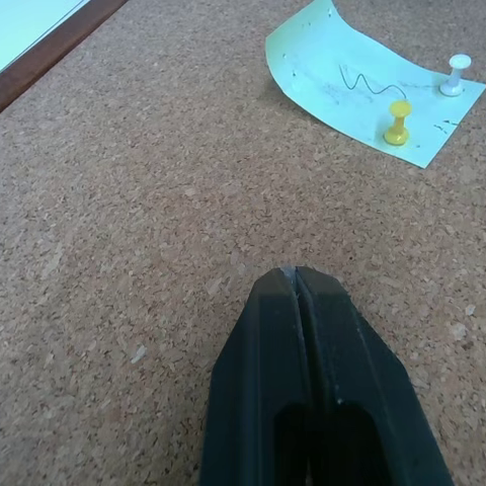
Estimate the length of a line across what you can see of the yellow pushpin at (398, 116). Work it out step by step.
True size: about 1.4 cm
Opposite edges: (395, 145), (400, 101)
Size in pixels = sqrt((400 - 395)^2 + (145 - 101)^2) = 44 px
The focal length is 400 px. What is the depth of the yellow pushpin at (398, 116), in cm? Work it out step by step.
Distance from the camera = focal length * true size / size in pixels = 400 * 1.4 / 44 = 12.7 cm
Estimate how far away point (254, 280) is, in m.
0.11
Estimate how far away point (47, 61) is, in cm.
17.9
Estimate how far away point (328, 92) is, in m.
0.15
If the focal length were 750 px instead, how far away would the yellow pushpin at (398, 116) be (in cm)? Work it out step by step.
Distance from the camera = focal length * true size / size in pixels = 750 * 1.4 / 44 = 23.9 cm
